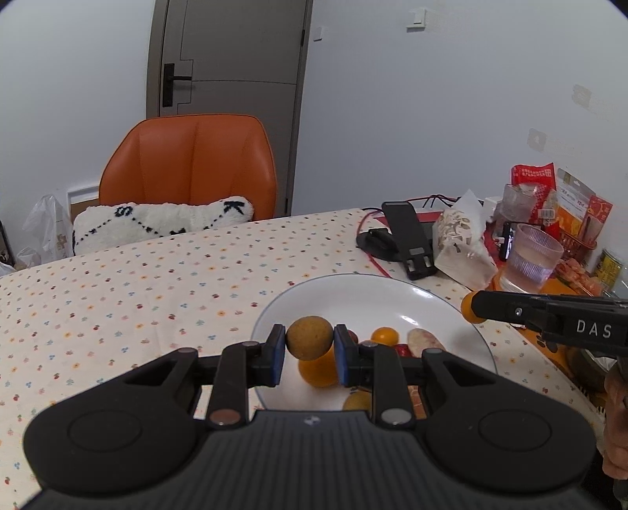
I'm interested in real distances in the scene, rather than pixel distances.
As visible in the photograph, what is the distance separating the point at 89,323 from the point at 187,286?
4.94 inches

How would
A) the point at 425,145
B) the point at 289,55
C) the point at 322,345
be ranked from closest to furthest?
the point at 322,345 → the point at 425,145 → the point at 289,55

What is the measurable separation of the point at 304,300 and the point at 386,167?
100.9 cm

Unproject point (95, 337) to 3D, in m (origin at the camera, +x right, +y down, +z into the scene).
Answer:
(-0.218, 0.075, 0.227)

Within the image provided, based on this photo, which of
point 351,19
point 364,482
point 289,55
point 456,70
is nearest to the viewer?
point 364,482

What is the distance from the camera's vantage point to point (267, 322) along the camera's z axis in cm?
23.6

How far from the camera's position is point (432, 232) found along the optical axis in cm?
46.3

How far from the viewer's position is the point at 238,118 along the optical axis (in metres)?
0.668

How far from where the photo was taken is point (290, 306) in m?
0.261

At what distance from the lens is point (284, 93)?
58.86 inches

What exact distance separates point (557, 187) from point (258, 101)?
1493mm

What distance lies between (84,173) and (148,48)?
73.3 centimetres

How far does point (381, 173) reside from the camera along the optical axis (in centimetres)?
116.1

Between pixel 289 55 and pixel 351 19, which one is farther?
pixel 289 55

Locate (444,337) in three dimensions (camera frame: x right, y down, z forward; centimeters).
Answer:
(12.5, 7.1, 25.1)

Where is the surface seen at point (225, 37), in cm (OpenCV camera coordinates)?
(-45.8, -118.8, 115.3)

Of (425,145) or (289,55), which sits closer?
(425,145)

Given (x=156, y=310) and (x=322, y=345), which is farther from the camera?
(x=156, y=310)

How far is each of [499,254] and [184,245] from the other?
0.536 m

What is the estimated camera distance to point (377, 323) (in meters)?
0.282

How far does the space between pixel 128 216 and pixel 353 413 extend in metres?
0.687

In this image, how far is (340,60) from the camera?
46.89 inches

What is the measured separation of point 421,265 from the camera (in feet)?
1.272
